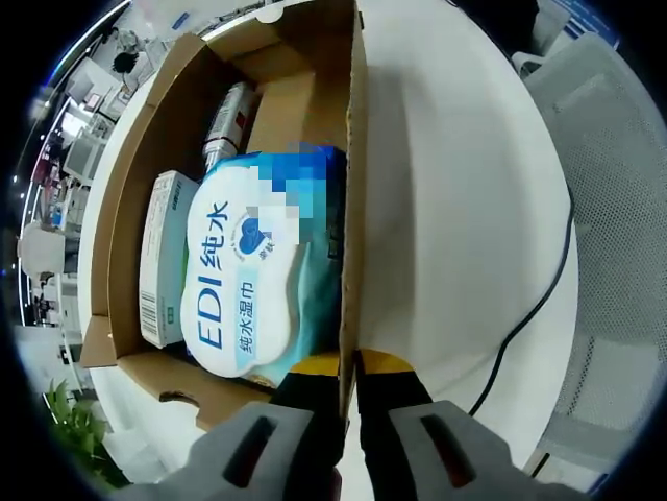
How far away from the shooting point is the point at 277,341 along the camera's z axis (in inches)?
3.34

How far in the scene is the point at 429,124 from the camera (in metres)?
0.15

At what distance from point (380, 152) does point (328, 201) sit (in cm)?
7.8

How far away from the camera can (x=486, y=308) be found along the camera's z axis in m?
0.12

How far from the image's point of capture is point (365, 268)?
142mm

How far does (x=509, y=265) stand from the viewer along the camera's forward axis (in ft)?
0.41

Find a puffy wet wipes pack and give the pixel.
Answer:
(245, 282)

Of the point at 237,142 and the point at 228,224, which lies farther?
the point at 237,142

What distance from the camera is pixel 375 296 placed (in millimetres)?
139

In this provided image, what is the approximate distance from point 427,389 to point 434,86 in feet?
0.83

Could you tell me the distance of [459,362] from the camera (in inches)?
4.85

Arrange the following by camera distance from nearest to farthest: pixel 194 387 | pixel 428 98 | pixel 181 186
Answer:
pixel 194 387, pixel 181 186, pixel 428 98

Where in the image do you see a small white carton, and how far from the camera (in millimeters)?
[162, 261], 100 millimeters

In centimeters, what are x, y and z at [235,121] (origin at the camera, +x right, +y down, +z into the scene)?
(-9.9, -11.7, 15.2)

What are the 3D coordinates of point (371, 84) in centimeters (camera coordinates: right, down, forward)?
(2.4, -15.9, 16.1)

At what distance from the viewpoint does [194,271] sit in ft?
0.31

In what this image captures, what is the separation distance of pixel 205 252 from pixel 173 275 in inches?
1.82

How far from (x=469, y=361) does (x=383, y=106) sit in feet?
0.68

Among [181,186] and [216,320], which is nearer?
[216,320]

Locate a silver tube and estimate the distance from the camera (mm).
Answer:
(229, 115), 146 mm
